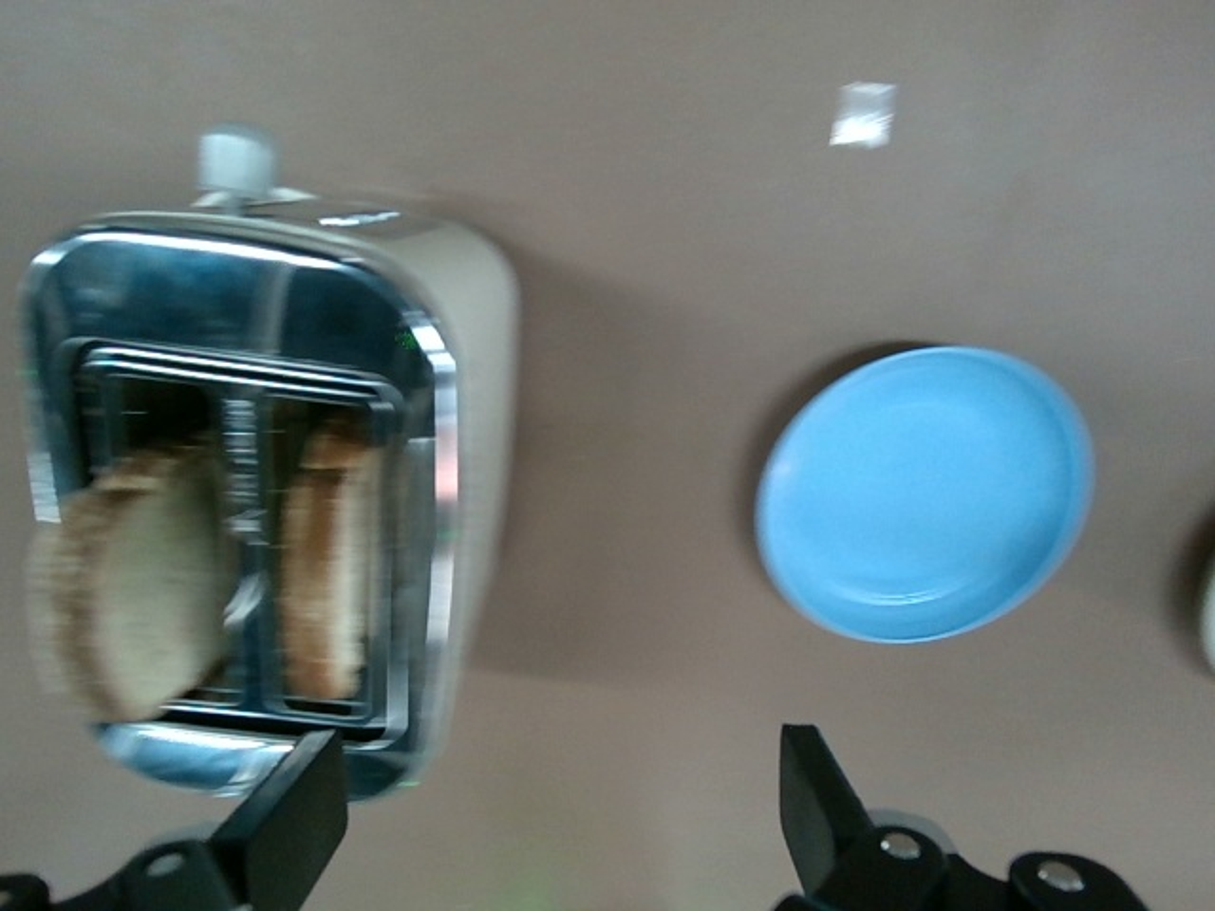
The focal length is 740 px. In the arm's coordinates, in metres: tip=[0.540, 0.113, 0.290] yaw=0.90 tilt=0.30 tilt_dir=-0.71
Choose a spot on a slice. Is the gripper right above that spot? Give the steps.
Slice: at (128, 579)
Spot straight below the gripper: (600, 378)
Gap right in the picture ≈ -0.157 m
Gap up in the picture ≈ -0.008 m
Picture right, in the arm's axes = (cos(yaw), sin(yaw)) = (cos(0.90), sin(0.90)) = (0.622, 0.783)
Picture up, in the arm's axes = (-sin(yaw), cos(yaw)) = (-0.783, 0.622)
Move = gap right * picture right + gap up * picture up = -0.157 * (0.622, 0.783) + (-0.008) * (-0.783, 0.622) = (-0.091, -0.128) m
New position = tip + move = (0.540, 0.113) + (-0.091, -0.128) = (0.449, -0.015) m
Distance to move = sqrt((-0.091)^2 + (-0.128)^2) = 0.157 m
Lined up (within 0.02 m)? 0.157 >= 0.02, so no
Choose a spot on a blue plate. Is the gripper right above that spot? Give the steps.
Blue plate: at (925, 492)
Spot straight below the gripper: (600, 378)
Gap right in the picture ≈ 0.203 m
Gap up in the picture ≈ -0.076 m
Picture right, in the arm's axes = (cos(yaw), sin(yaw)) = (cos(0.90), sin(0.90)) = (0.622, 0.783)
Picture up, in the arm's axes = (-sin(yaw), cos(yaw)) = (-0.783, 0.622)
Move = gap right * picture right + gap up * picture up = 0.203 * (0.622, 0.783) + (-0.076) * (-0.783, 0.622) = (0.186, 0.112) m
New position = tip + move = (0.540, 0.113) + (0.186, 0.112) = (0.726, 0.225) m
Distance to move = sqrt(0.186^2 + 0.112^2) = 0.217 m
Lined up (within 0.02 m)? 0.217 >= 0.02, so no
